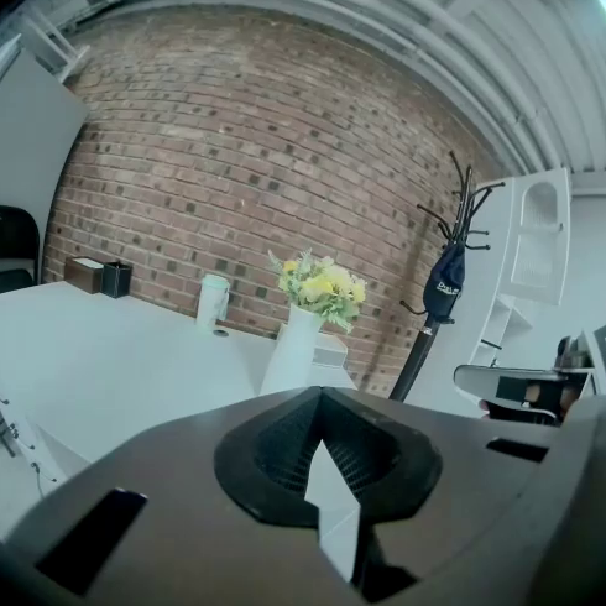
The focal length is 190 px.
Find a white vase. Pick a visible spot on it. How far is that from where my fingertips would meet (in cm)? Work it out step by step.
Where the fingertips would meet: pixel (327, 384), depth: about 11.0 cm
White vase: pixel (294, 351), depth: about 35.3 cm
Forward = object depth - fingertip depth = 35.3 - 11.0 = 24.3 cm
Right of the fingertips: about -4.7 cm
Down from the fingertips: about 5.0 cm
Total distance = sqrt(forward^2 + right^2 + down^2) = sqrt(24.3^2 + (-4.7)^2 + 5.0^2) = 25.3 cm
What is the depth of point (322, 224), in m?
0.72
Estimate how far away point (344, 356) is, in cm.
66.2
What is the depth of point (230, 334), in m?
0.64
